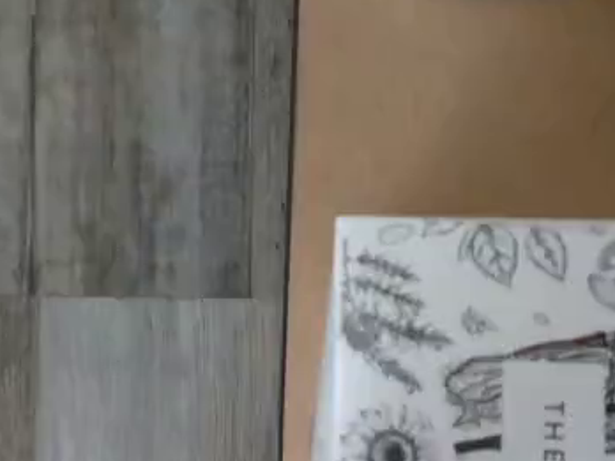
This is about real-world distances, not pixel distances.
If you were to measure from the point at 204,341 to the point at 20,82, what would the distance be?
126mm

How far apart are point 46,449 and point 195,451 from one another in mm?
57

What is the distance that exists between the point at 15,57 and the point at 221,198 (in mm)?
99

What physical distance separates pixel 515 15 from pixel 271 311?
14.5cm

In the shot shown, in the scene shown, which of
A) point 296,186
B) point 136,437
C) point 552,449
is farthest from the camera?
point 136,437

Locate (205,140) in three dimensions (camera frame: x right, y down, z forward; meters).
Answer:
(-0.040, -0.036, 0.421)

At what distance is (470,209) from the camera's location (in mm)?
343

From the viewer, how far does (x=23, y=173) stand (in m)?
0.42

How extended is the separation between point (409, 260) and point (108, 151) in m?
0.28

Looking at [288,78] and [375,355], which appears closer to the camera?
[375,355]

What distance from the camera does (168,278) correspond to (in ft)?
1.36

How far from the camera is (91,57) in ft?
1.39

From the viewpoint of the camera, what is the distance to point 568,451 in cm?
15.0

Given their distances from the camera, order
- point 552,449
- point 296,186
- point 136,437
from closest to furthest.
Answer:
point 552,449 → point 296,186 → point 136,437

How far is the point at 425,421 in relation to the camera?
15.3cm

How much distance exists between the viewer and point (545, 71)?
1.138 ft

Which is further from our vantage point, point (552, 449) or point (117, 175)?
point (117, 175)

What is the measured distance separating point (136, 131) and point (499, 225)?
28.3 cm

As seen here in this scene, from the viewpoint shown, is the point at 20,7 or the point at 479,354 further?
the point at 20,7

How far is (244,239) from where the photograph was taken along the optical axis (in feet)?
1.37

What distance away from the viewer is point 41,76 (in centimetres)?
42.4

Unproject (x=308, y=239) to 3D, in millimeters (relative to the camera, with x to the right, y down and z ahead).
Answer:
(0, 3, 342)

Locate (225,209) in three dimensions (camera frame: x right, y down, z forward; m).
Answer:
(-0.032, -0.008, 0.418)
